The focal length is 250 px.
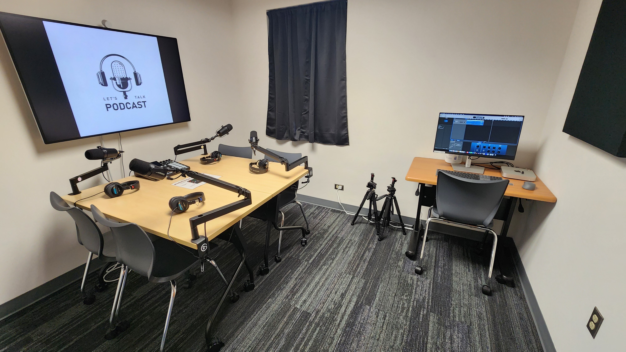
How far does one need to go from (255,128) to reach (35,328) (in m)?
2.78

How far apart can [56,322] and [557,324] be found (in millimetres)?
3270

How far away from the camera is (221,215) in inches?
55.1

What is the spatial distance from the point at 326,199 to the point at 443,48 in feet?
6.99

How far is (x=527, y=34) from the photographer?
6.83 ft

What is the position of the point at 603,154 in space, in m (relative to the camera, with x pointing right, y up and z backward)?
(1.56, 0.12, -1.36)

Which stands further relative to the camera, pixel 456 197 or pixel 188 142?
pixel 188 142

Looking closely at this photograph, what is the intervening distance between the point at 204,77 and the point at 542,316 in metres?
3.81

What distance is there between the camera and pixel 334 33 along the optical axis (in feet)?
8.96

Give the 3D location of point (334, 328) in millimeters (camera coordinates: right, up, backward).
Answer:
(146, -1047, -1727)

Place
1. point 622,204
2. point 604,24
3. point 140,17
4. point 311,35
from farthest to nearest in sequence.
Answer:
point 311,35 > point 140,17 > point 604,24 > point 622,204

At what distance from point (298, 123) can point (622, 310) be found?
291cm

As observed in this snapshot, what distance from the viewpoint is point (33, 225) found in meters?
1.93

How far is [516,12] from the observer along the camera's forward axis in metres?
2.07

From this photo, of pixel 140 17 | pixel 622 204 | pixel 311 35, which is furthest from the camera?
pixel 311 35

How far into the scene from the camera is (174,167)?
7.21 ft

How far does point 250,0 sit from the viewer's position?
10.2 ft

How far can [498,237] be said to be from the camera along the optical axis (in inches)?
93.4

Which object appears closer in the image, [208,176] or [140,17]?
[208,176]

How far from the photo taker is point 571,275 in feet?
4.67

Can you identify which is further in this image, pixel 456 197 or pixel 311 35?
pixel 311 35

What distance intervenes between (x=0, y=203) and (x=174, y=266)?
137cm

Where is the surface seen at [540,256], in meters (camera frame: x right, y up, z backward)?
(1.66, -0.59, -1.85)
